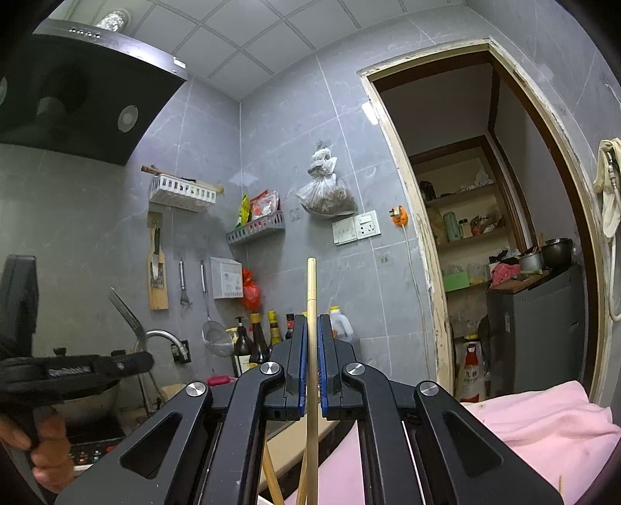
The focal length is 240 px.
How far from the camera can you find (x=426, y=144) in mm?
1763

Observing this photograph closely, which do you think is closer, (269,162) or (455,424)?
(455,424)

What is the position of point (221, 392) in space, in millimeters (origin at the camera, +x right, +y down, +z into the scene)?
(-31, 47, 71)

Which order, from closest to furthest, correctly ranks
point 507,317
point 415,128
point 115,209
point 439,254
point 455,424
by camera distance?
1. point 455,424
2. point 115,209
3. point 507,317
4. point 415,128
5. point 439,254

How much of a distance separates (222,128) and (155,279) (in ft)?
2.976

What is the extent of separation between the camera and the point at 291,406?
0.218 ft

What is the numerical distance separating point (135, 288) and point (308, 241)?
2.167ft

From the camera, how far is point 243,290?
96.0cm

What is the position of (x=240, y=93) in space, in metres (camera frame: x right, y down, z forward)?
(-0.440, -1.070, 1.226)

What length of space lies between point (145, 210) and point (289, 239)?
0.588 metres

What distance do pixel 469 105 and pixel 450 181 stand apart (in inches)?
29.47

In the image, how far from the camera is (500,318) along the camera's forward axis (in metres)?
0.945

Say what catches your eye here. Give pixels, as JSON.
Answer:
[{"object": "chopstick", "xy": [311, 295]}]

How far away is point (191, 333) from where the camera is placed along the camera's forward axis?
0.764 meters

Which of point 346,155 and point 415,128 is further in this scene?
point 415,128

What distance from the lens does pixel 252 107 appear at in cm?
120.6

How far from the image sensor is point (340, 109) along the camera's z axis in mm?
892

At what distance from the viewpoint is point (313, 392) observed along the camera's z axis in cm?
9.9
